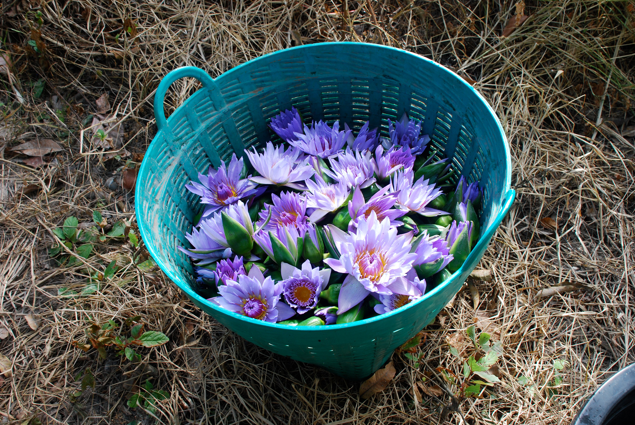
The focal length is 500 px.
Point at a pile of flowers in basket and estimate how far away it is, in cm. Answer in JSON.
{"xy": [329, 225], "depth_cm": 56.1}
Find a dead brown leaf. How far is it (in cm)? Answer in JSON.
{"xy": [37, 147], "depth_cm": 86.5}
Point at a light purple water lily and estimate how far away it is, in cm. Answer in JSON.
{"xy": [372, 260], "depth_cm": 53.2}
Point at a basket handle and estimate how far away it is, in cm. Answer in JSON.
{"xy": [169, 82], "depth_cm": 55.4}
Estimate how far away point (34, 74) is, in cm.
90.7
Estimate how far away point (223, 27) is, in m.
0.922
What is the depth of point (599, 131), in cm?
85.0
